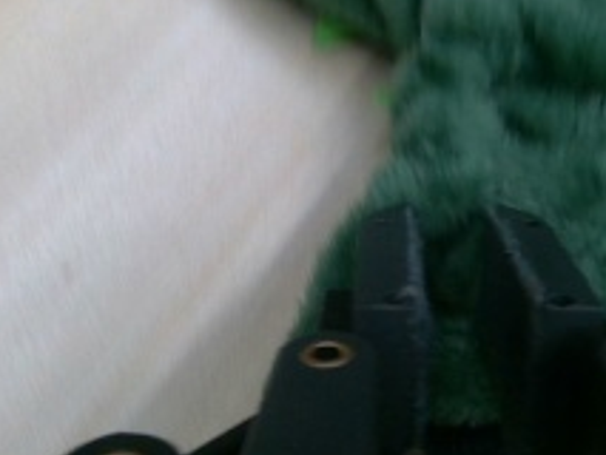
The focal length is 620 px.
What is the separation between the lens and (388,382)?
0.240 feet

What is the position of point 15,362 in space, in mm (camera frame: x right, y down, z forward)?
(-51, 24, 119)

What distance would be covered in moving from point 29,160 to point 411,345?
0.09 m

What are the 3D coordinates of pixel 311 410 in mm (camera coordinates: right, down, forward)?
(1, 18, 62)

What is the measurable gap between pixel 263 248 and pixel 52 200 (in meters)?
0.04

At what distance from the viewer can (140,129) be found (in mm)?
134

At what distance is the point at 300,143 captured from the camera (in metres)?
0.14

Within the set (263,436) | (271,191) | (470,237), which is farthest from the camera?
(271,191)

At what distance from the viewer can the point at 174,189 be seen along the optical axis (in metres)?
0.13

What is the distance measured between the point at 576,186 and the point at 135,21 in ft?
0.33

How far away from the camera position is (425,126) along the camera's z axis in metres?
0.11

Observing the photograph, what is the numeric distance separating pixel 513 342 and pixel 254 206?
2.64 inches

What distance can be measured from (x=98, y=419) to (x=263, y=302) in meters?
0.04

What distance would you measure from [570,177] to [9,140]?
0.11 metres

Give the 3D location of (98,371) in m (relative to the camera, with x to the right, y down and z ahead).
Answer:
(-0.037, 0.026, 0.120)

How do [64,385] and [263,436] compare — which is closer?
[263,436]

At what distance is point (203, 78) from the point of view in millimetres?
138

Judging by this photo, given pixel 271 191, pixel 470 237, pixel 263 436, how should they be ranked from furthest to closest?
pixel 271 191 > pixel 470 237 > pixel 263 436

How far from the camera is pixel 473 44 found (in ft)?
0.37

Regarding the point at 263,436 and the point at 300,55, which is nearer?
the point at 263,436

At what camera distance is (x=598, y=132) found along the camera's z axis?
10.9 centimetres

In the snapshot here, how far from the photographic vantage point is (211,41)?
14.1 cm

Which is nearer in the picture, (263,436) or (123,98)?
(263,436)
